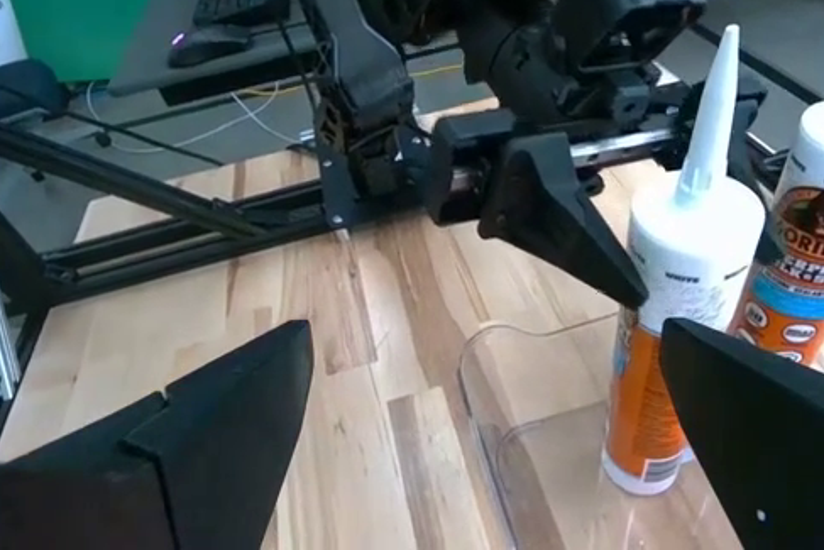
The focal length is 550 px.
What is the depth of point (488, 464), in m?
0.373
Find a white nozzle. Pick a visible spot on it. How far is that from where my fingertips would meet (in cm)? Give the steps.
Where the fingertips would meet: at (496, 337), depth ≈ 10.9 cm
White nozzle: at (703, 171), depth ≈ 19.5 cm
Ahead = object depth − fingertip depth = 19.5 − 10.9 = 8.6 cm
Right of the fingertips ≈ 8.3 cm
Down from the fingertips ≈ -4.5 cm
Straight-line distance = √(ahead² + right² + down²) = √(8.6² + 8.3² + (-4.5)²) = 12.8 cm
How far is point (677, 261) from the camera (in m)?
0.204
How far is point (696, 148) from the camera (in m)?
0.191
